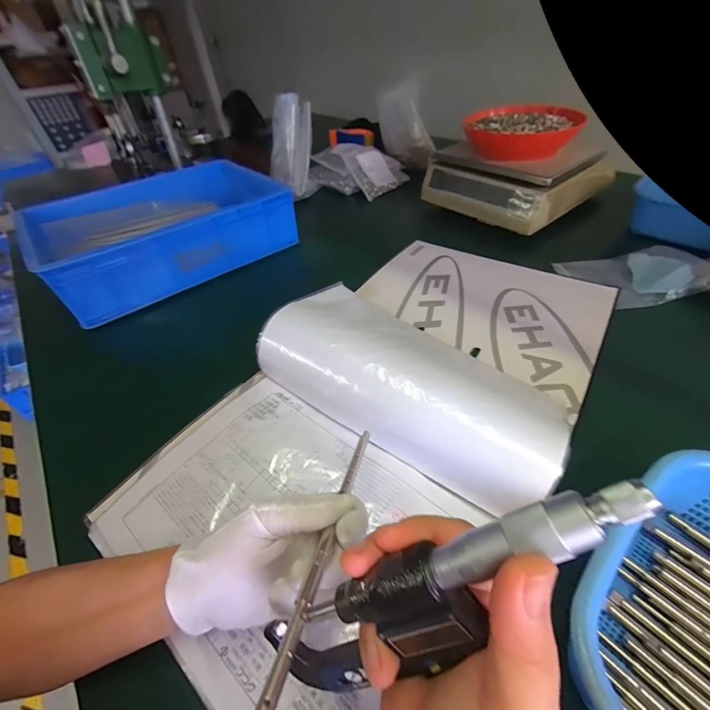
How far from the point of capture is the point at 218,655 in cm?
23.3

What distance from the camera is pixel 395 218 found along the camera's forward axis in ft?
2.639

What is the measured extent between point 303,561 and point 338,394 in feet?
0.549

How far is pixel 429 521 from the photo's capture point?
0.150m

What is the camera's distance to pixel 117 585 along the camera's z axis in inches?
8.43

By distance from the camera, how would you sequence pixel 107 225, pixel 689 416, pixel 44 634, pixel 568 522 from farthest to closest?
pixel 107 225 > pixel 689 416 > pixel 44 634 > pixel 568 522

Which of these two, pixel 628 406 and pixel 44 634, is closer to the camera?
pixel 44 634

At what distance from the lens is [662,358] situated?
462 millimetres

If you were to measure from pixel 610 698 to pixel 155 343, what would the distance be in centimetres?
68.0

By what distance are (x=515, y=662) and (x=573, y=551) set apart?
3.8 centimetres

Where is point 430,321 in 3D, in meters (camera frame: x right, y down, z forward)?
(0.108, -0.047, 0.472)

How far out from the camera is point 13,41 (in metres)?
1.081

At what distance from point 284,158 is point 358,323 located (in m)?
0.586

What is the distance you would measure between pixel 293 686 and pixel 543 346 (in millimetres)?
412

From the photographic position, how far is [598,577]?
0.637ft

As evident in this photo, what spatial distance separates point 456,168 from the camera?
65.3 cm

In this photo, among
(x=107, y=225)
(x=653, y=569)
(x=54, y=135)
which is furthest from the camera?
(x=54, y=135)

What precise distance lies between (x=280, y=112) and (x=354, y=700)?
2.917ft

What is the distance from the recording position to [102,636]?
0.696 feet

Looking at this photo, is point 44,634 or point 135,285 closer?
point 44,634

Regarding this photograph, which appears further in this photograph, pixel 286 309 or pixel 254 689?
pixel 286 309

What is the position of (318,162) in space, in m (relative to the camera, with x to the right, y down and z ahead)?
(-0.092, -0.481, 0.825)

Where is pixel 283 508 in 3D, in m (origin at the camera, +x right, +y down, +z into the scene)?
(-0.045, 0.096, 0.208)
